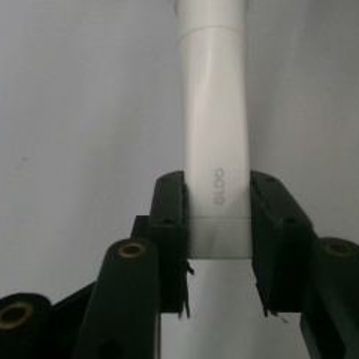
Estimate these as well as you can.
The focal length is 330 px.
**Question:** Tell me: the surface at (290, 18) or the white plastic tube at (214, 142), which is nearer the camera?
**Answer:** the white plastic tube at (214, 142)

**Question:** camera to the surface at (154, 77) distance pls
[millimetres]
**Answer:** 211mm

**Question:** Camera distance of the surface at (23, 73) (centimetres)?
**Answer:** 22.4cm

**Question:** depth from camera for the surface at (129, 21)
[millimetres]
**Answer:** 223mm

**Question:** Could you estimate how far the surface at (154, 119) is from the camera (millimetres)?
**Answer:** 204mm

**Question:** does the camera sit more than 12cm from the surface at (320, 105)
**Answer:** yep

